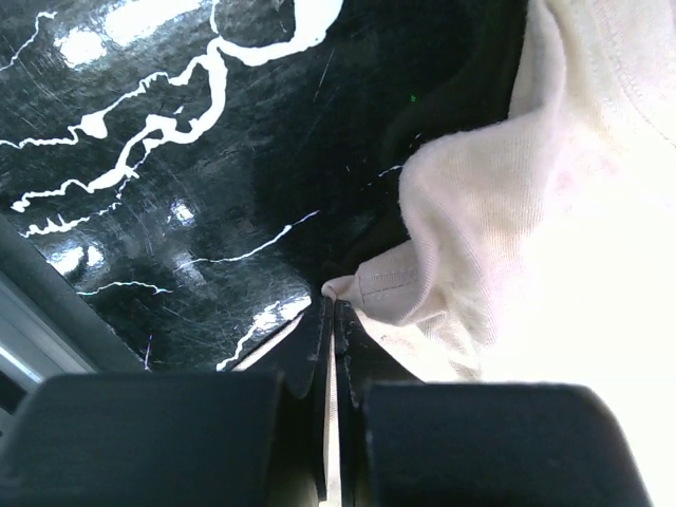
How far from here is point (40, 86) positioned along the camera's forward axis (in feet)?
0.355

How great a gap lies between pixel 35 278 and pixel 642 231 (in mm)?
219

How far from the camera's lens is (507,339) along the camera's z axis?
0.144 metres

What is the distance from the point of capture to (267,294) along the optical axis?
0.148m

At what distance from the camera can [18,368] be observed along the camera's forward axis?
0.531 feet

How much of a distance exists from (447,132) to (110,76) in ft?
0.308

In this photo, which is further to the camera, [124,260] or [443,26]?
[124,260]

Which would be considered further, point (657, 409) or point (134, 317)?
point (657, 409)

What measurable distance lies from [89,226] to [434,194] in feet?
0.356

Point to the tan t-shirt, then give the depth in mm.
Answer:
(507, 211), 120 mm

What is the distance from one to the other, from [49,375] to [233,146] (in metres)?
0.132

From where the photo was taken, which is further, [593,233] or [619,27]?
[593,233]

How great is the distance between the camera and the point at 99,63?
10.6cm

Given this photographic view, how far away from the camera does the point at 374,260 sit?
14.1 cm

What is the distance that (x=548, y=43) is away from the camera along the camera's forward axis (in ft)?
0.339

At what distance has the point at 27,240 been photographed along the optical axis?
13.2 cm

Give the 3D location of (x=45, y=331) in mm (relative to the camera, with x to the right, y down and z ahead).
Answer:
(-124, 31, 171)

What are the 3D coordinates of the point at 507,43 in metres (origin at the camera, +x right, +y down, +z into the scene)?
(0.045, -0.057, 0.108)
